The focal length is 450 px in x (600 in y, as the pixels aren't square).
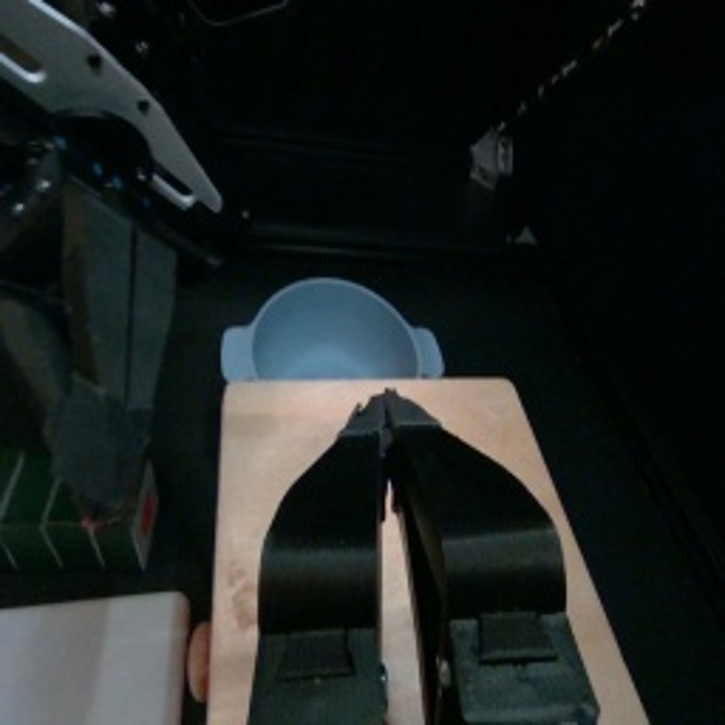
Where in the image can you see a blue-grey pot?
(329, 341)

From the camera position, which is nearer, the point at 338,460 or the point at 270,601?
the point at 270,601

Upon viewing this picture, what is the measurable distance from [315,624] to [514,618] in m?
0.032

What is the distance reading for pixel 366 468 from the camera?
95 mm

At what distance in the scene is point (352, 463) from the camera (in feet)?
0.317

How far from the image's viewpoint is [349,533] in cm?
7.6

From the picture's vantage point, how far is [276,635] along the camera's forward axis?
72mm

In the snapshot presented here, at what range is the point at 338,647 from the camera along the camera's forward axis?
70 mm

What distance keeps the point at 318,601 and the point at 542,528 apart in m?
0.038

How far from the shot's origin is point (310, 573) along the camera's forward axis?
0.235ft

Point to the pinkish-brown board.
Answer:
[284,468]

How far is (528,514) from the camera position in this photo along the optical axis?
0.255 feet

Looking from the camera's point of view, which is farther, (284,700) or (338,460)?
(338,460)

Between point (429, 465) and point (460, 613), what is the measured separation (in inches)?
1.07

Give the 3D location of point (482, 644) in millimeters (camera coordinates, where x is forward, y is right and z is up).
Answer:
(70, 19, -34)

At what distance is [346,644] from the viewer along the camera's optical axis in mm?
71

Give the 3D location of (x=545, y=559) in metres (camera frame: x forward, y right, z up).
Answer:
(0.072, 0.029, -0.024)
